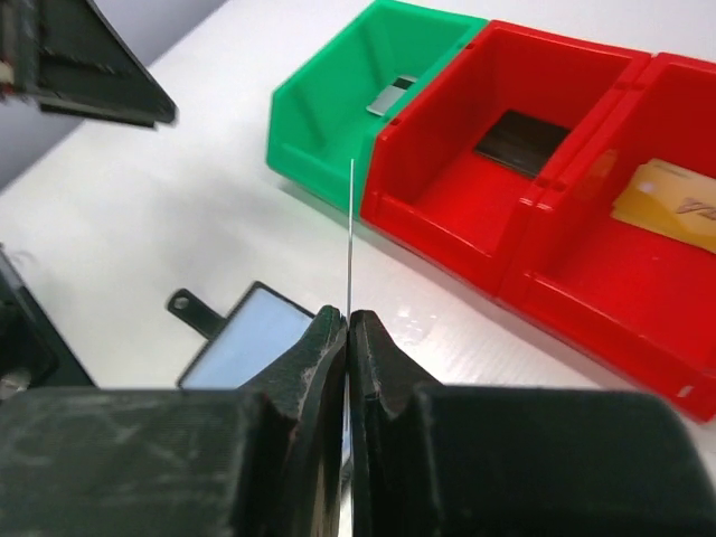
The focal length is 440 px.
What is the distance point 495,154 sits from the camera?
14.18 inches

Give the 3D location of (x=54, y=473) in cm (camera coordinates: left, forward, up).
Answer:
(2.0, 2.9, -1.4)

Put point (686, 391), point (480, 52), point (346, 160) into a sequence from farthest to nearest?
point (346, 160) > point (480, 52) > point (686, 391)

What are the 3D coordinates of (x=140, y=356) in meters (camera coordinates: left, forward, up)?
(0.180, 0.366, -0.076)

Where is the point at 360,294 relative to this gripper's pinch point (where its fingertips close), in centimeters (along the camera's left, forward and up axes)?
(-0.7, 18.7, -0.4)

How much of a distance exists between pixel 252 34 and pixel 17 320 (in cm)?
44.8

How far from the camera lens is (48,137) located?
0.628m

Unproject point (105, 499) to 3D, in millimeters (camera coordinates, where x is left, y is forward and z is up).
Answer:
(16, 28, -15)

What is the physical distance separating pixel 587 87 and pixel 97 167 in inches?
20.89

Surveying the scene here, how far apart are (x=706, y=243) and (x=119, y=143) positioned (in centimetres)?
60.4

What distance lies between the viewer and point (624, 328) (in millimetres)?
227

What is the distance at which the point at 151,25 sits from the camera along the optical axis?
66.3 centimetres

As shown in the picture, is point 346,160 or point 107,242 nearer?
point 346,160

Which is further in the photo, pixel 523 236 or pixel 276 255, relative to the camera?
pixel 276 255

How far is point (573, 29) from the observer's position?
1.373ft

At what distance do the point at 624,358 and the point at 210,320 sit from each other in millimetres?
293

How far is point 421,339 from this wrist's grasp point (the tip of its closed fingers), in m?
0.165

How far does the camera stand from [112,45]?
0.829 ft

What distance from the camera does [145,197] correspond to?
1.558ft

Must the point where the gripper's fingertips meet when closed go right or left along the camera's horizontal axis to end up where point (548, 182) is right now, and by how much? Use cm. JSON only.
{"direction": "right", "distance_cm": 11.2}

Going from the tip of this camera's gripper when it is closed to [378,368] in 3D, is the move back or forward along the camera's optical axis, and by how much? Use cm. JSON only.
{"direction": "back", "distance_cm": 5.9}

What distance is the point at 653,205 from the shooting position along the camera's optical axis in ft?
0.981

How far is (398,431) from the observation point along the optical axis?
3.9 cm

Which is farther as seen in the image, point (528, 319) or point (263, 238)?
point (263, 238)

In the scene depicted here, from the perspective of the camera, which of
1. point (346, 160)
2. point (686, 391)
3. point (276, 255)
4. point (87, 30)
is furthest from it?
point (346, 160)

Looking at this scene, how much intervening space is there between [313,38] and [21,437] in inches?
23.29

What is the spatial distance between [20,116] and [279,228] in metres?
0.470
